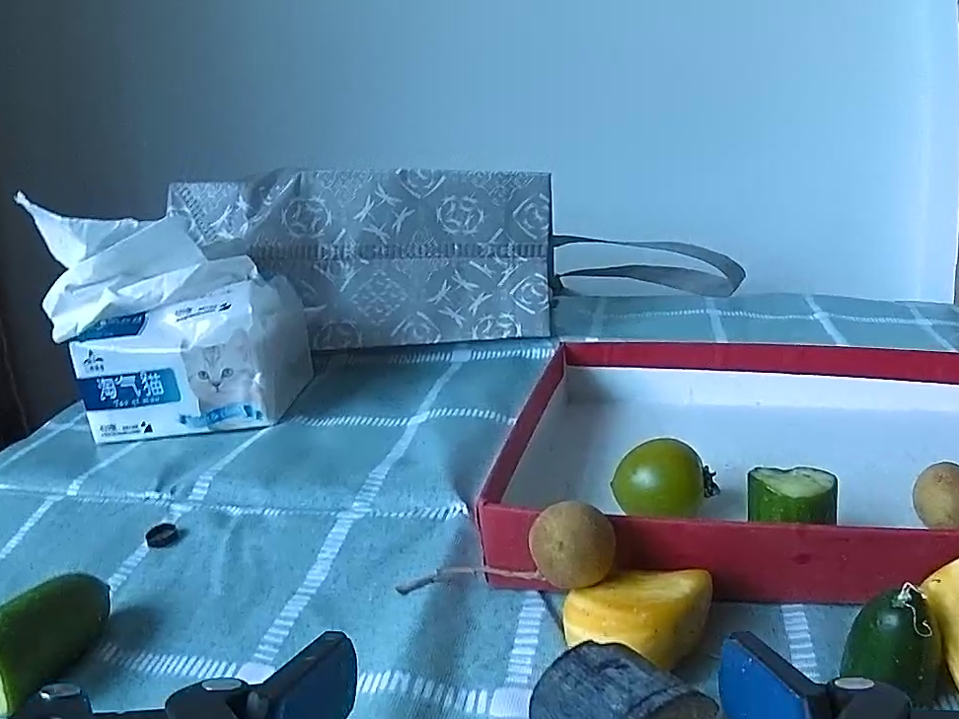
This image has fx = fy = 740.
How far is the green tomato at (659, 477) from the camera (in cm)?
28.4
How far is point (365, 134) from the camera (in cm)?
74.1
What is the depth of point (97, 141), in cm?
75.3
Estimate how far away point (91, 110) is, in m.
0.735
